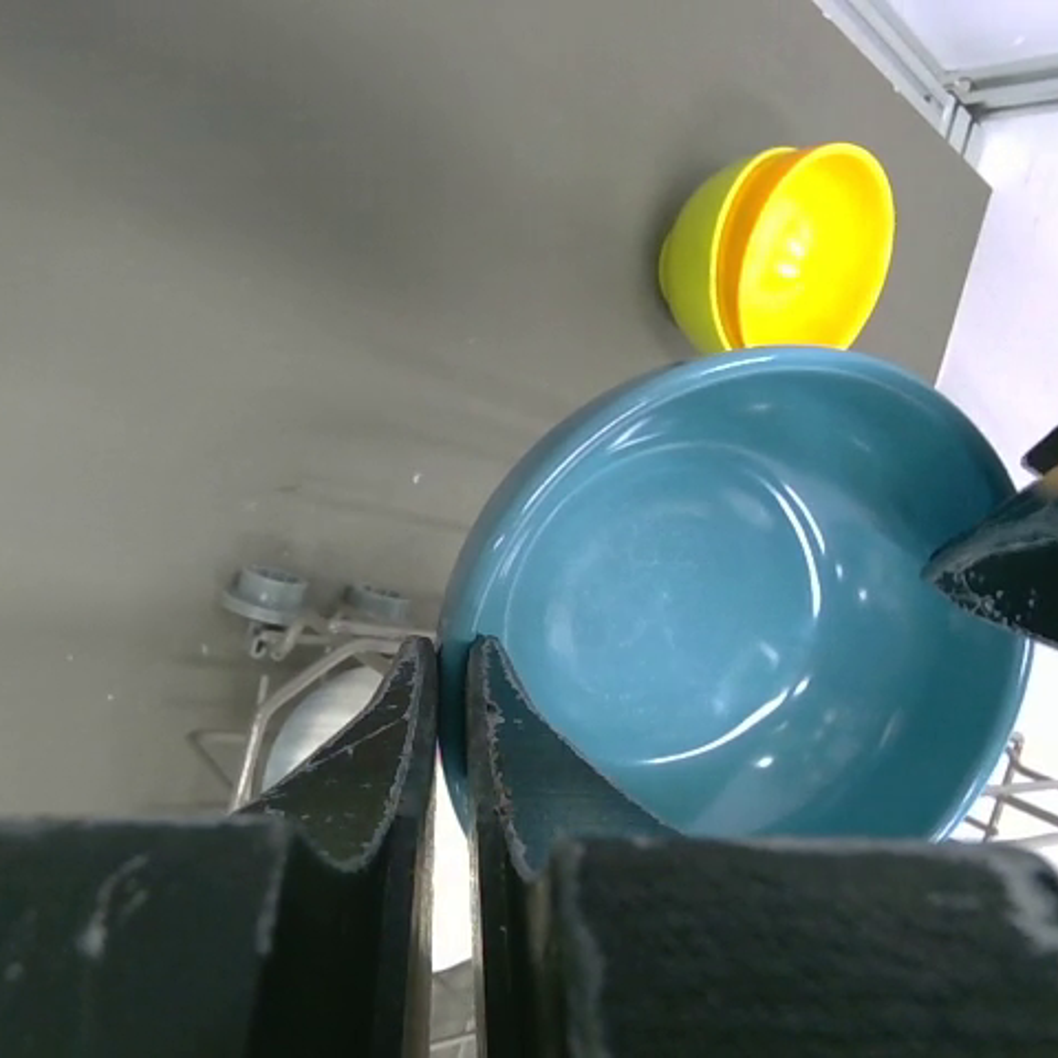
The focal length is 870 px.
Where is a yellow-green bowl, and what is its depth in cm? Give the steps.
Position in the image: (699, 256)
Opposite edges: (690, 339), (734, 164)
Apparent size = sqrt((734 - 690)**2 + (339 - 164)**2) = 180 px
Actual size ~ 8.5 cm
Distance = focal length * actual size / apparent size = 870 * 8.5 / 180 = 41.1 cm
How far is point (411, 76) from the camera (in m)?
0.351
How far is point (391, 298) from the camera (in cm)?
36.8
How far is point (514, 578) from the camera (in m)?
0.164
